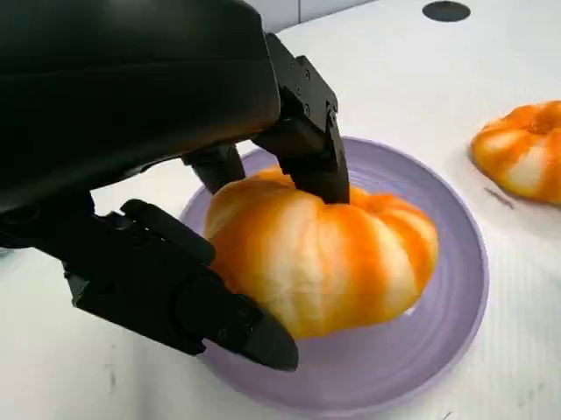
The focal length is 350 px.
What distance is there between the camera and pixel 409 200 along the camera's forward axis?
251mm

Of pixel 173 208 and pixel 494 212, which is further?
pixel 173 208

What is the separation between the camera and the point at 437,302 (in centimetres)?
20.7

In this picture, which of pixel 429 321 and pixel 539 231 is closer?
pixel 429 321

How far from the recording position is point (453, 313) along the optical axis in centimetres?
19.7

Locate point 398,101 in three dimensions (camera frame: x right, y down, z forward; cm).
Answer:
(10.8, -10.6, 33.0)

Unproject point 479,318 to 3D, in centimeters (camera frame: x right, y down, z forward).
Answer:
(10.4, 5.7, 18.2)

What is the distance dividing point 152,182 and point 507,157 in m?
0.280

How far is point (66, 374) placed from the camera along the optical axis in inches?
8.29

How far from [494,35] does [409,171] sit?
253 millimetres

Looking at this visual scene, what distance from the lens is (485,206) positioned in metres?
0.252

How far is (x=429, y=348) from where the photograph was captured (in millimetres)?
190

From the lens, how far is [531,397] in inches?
7.11

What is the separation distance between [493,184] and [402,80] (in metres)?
0.146

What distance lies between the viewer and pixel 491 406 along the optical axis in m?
0.180

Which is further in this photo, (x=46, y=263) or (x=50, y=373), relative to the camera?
(x=46, y=263)

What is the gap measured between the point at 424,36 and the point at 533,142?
0.709 feet
